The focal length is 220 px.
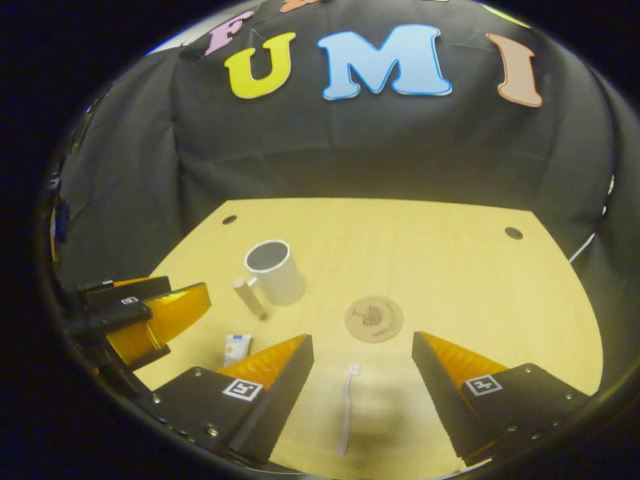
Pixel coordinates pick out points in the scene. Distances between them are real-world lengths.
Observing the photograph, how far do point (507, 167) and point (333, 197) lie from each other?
0.565 m

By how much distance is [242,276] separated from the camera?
1.471ft

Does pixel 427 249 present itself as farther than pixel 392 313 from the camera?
Yes

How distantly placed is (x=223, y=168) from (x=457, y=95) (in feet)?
2.859

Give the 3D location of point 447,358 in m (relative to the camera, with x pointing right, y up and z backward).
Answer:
(0.066, -0.075, -0.086)

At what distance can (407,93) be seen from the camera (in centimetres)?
39.4

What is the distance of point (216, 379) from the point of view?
0.232 ft

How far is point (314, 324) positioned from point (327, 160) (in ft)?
1.725

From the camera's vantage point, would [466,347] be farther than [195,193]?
No

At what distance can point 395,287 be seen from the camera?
1.135ft

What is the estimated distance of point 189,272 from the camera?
1.666 ft

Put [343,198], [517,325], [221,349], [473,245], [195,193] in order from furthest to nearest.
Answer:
[195,193] > [343,198] > [473,245] > [221,349] > [517,325]

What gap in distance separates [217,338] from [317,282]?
0.230m

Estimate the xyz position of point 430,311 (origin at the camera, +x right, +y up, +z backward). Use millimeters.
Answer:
(168, -128, -286)

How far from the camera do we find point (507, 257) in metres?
0.317

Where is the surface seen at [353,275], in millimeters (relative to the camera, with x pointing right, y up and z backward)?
(61, -76, -395)

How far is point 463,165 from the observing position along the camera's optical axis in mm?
460

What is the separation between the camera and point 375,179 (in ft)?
1.980

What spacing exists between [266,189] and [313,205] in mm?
224

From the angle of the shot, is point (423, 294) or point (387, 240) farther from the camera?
point (387, 240)

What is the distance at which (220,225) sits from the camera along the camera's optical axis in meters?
0.717

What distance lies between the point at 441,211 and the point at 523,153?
0.342m

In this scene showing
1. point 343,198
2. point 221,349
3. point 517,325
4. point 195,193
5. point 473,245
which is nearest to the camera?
point 517,325
